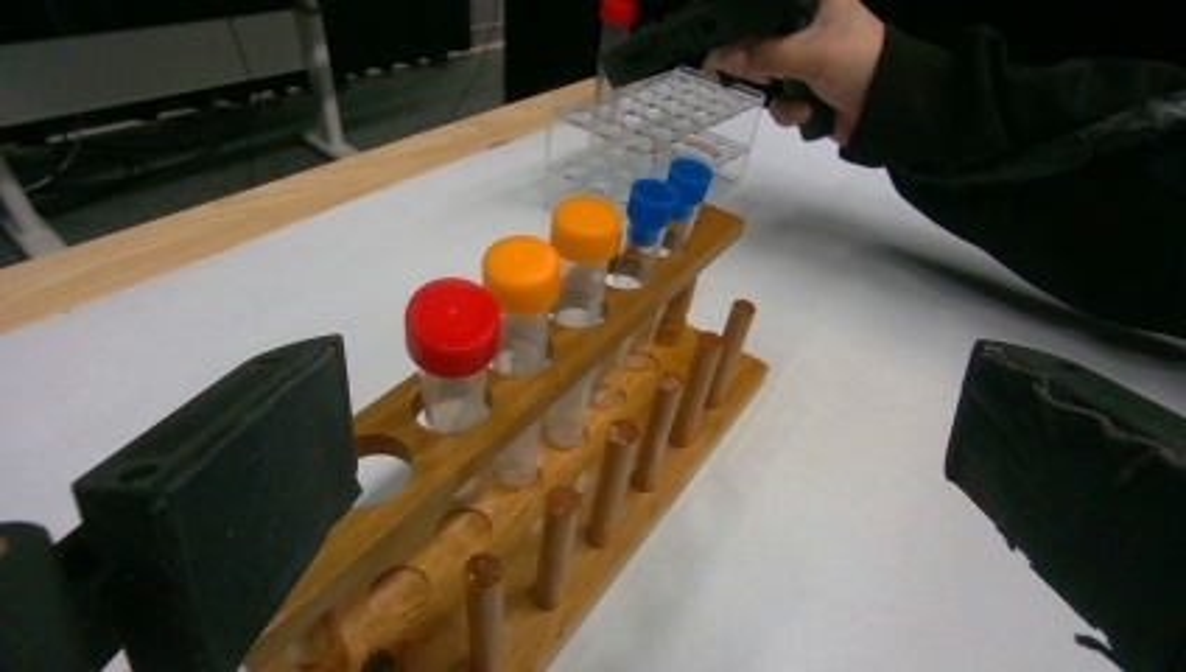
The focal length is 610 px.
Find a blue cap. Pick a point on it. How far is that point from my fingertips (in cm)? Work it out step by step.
Where the fingertips would meet: at (644, 377), depth ~ 11.4 cm
Blue cap: at (653, 203), depth ~ 20.2 cm
Ahead = object depth - fingertip depth = 20.2 - 11.4 = 8.8 cm
Right of the fingertips ~ 1.0 cm
Down from the fingertips ~ -5.2 cm
Distance = sqrt(ahead**2 + right**2 + down**2) = sqrt(8.8**2 + 1.0**2 + (-5.2)**2) = 10.3 cm
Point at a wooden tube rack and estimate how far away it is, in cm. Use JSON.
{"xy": [373, 611], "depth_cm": 19.6}
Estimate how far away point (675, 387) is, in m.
0.206
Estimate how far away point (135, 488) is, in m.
0.053
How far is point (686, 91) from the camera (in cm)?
45.0
